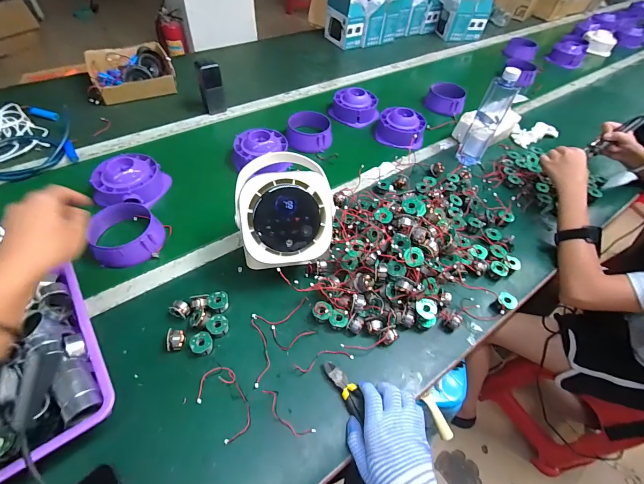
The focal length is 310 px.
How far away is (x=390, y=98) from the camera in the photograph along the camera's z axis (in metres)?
1.665

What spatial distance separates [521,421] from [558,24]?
6.655 ft

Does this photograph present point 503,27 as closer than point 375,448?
No

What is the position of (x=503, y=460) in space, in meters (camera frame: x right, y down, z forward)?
(0.605, 0.728, 1.042)

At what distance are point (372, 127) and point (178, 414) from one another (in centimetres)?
87.7

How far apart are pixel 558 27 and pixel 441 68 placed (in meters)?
0.820

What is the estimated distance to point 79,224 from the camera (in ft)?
1.272

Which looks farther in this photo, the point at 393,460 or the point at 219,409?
the point at 219,409

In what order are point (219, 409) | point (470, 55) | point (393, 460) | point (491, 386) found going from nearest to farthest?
1. point (393, 460)
2. point (219, 409)
3. point (491, 386)
4. point (470, 55)

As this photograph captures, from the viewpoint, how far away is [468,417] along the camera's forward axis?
3.607ft

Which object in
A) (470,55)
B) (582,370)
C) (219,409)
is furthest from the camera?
(470,55)

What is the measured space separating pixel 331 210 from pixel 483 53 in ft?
4.587

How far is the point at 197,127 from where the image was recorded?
85.2cm

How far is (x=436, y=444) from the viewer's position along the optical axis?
1037mm

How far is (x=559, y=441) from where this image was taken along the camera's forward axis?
0.921 meters

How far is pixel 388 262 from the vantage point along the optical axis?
21.56 inches

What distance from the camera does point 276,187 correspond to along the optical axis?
47.8 cm

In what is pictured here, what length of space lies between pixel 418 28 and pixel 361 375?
148.9 cm

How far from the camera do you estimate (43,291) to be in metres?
0.449

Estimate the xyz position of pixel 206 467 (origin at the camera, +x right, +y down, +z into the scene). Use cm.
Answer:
(-14.6, 28.4, 39.4)

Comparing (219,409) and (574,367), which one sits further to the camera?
(574,367)

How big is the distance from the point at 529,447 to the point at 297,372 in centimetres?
101.1

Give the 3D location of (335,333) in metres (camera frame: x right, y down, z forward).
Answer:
(0.022, 0.154, 0.524)
